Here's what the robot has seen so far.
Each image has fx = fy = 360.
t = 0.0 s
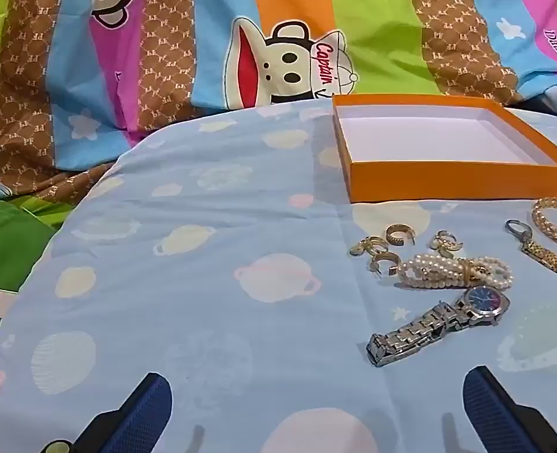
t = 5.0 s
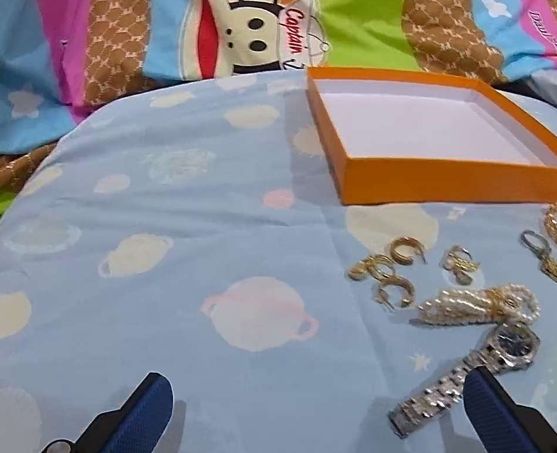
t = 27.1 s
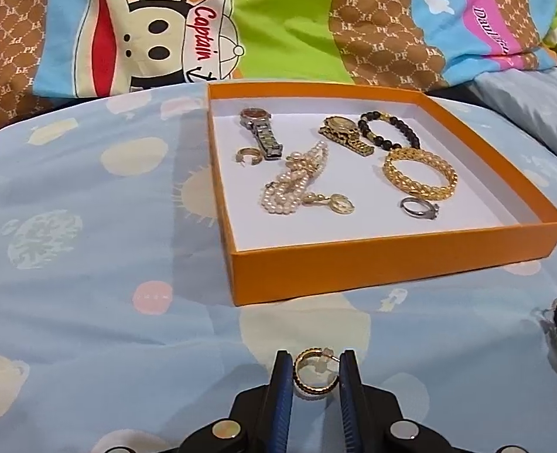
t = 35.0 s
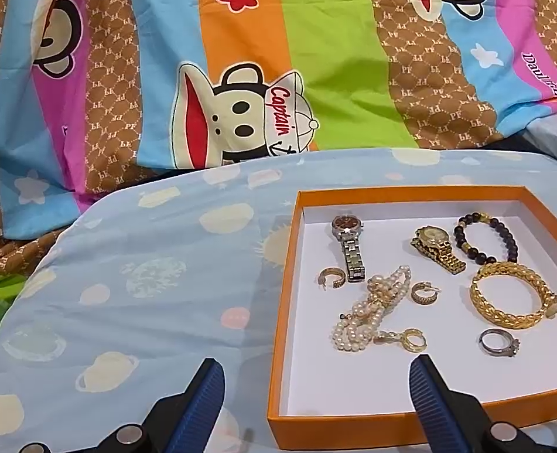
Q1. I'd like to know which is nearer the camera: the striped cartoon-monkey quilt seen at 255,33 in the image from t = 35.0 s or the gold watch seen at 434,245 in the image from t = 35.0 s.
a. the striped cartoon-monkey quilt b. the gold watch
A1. b.

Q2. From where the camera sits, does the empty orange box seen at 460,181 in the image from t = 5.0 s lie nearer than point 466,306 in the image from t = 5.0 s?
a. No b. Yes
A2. a.

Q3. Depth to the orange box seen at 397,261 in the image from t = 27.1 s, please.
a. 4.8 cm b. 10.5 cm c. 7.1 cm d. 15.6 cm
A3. d.

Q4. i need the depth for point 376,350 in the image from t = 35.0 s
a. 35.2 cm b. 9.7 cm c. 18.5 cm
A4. c.

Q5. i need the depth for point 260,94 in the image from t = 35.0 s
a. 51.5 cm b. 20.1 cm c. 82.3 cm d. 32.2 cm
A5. a.

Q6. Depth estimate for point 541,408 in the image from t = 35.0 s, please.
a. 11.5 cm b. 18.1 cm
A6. a.

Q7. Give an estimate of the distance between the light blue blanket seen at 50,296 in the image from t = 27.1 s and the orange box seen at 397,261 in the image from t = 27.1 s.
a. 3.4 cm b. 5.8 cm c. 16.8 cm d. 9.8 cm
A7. c.

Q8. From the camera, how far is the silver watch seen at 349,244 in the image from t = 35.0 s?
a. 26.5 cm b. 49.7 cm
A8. a.

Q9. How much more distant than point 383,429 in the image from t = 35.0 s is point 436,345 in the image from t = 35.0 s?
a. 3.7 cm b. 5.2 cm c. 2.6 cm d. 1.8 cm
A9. b.

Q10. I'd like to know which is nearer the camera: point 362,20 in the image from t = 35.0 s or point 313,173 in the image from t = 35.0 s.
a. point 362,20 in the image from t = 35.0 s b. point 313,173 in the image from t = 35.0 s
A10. b.

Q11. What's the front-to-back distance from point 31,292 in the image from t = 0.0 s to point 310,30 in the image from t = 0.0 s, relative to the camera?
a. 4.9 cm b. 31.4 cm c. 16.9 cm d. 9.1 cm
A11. b.

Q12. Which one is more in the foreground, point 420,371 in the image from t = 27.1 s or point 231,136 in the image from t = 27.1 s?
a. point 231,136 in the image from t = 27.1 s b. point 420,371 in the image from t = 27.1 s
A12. b.

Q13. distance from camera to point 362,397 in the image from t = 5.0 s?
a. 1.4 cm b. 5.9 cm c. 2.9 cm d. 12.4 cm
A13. d.

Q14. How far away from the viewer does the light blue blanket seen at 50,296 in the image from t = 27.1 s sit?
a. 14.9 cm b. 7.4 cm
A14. a.

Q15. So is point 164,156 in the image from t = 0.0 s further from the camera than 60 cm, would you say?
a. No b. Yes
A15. a.

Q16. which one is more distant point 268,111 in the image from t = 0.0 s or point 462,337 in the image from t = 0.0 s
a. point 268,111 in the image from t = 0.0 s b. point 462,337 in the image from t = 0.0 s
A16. a.

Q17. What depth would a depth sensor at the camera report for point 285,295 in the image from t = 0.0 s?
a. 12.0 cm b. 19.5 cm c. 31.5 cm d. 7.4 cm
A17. b.

